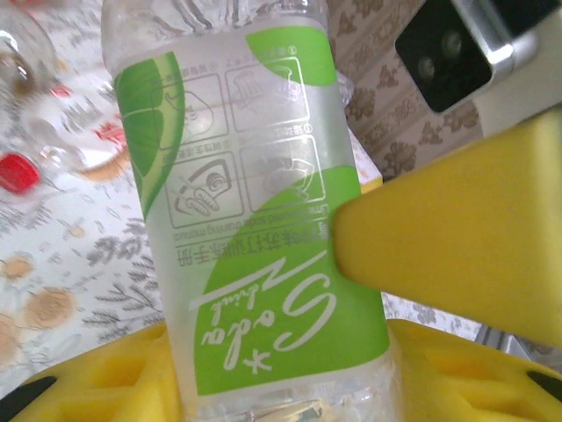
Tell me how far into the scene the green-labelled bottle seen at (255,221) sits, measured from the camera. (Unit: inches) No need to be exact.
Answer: Roughly 3 inches from the viewpoint.
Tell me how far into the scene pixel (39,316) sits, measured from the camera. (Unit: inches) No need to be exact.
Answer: Roughly 9 inches from the viewpoint.
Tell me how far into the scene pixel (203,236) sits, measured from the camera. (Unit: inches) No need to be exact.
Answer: Roughly 3 inches from the viewpoint.
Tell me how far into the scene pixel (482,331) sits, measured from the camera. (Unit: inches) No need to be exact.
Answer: Roughly 23 inches from the viewpoint.
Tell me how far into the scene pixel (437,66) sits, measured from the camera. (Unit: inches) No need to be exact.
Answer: Roughly 6 inches from the viewpoint.
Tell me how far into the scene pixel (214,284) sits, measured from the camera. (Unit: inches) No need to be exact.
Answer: Roughly 3 inches from the viewpoint.
